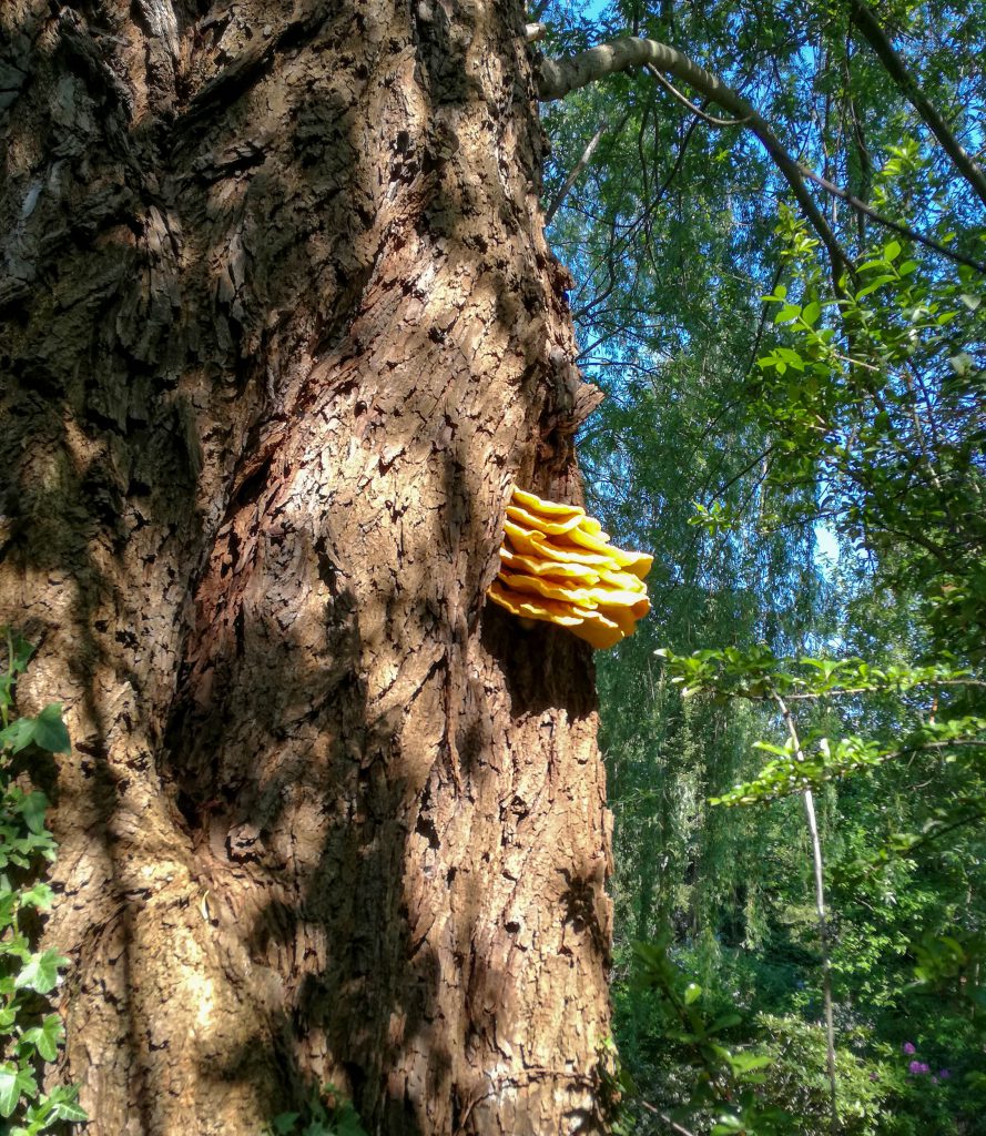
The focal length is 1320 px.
What's the depth of the sulphur shelf mushroom in this frame? 2.15 metres.
